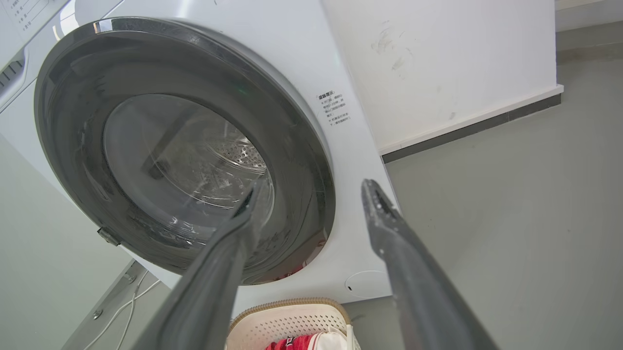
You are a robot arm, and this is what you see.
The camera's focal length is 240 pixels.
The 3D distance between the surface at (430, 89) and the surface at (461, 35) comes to 7 inches.
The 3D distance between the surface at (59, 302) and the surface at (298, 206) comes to 61 inches.
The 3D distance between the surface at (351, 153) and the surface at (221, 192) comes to 12 inches.
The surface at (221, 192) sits 20 inches from the camera.
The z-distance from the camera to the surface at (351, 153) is 14 inches.
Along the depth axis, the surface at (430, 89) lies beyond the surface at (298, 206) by 19 inches.
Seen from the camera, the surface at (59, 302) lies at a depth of 44 inches.
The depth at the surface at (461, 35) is 30 inches.
